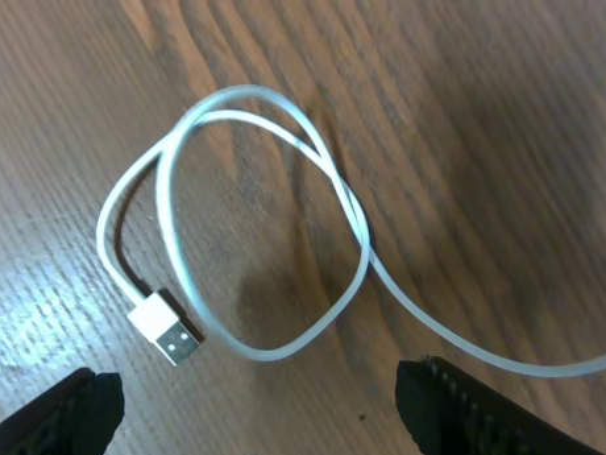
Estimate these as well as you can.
1. How far sideways must you move the gripper to be aligned with the small USB plug near (153, 317) in centimeters? Answer in a sentence.
Taken left-right from the claw, the small USB plug near (153, 317) is located 3.6 centimeters to the left.
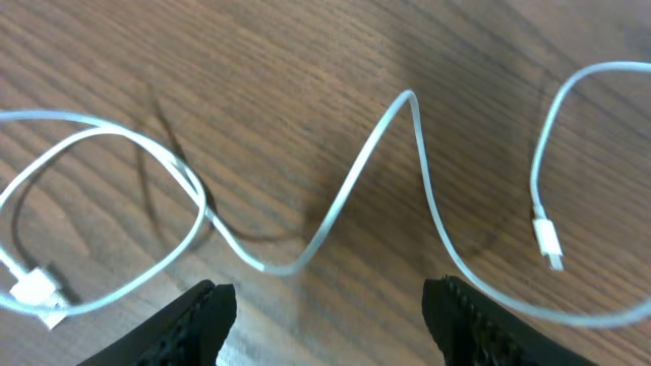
2. How far sideways must you move the gripper to be aligned with the small USB plug near (35, 291) in centimeters? Answer in a sentence.
Taken left-right from the claw, the small USB plug near (35, 291) is located 13.5 centimeters to the left.
